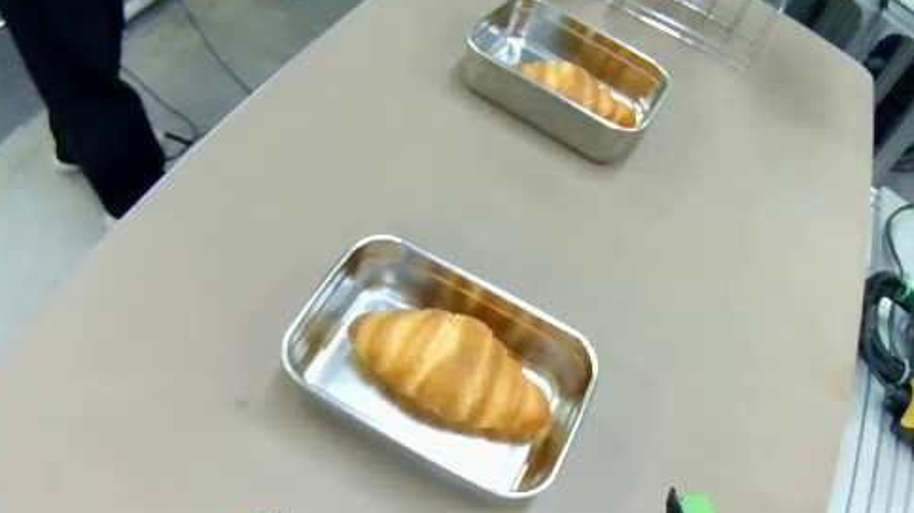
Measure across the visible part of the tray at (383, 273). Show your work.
Physical span ≈ 19.3 cm
Opposite edges: (310, 298), (572, 434)
Span in the image = √((572 − 310)² + (434 − 298)²) = 295 px
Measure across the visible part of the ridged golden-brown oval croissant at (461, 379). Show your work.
Physical span ≈ 12.8 cm
Opposite edges: (384, 310), (526, 438)
Span in the image = √((526 − 384)² + (438 − 310)²) = 191 px
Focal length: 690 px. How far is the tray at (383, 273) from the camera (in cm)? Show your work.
Depth = focal length × physical span / span in the image = 690 × 19.3 / 295 = 45.1 cm
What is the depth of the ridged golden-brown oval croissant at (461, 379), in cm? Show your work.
Depth = focal length × physical span / span in the image = 690 × 12.8 / 191 = 46.2 cm
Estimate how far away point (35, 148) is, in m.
1.486
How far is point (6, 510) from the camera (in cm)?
36.5
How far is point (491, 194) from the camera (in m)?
0.573
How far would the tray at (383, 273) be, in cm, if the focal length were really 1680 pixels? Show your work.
Depth = focal length × physical span / span in the image = 1680 × 19.3 / 295 = 109.9 cm
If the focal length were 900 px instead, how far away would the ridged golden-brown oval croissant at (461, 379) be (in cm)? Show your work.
Depth = focal length × physical span / span in the image = 900 × 12.8 / 191 = 60.3 cm
